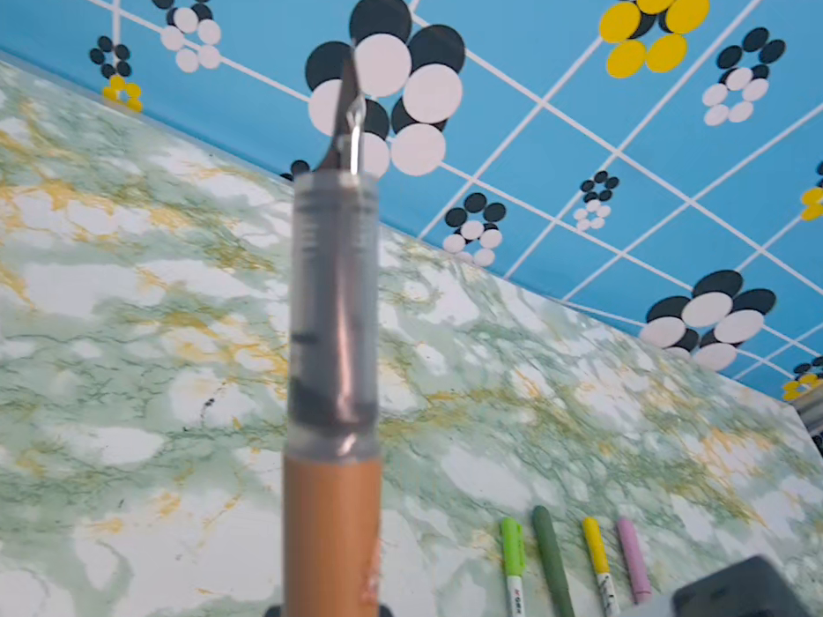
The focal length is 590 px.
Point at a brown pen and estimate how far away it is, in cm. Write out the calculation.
Location: (330, 472)
Edge pixels: (285, 459), (380, 460)
Apparent size = √((380 − 285)² + (460 − 459)²) = 95 px
True size ≈ 1.1 cm
Distance = focal length × true size / apparent size = 590 × 1.1 / 95 = 6.8 cm
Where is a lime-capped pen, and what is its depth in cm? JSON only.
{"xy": [507, 526], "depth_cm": 43.9}
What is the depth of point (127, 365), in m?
0.389
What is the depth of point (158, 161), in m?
0.519
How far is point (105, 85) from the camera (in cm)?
56.5
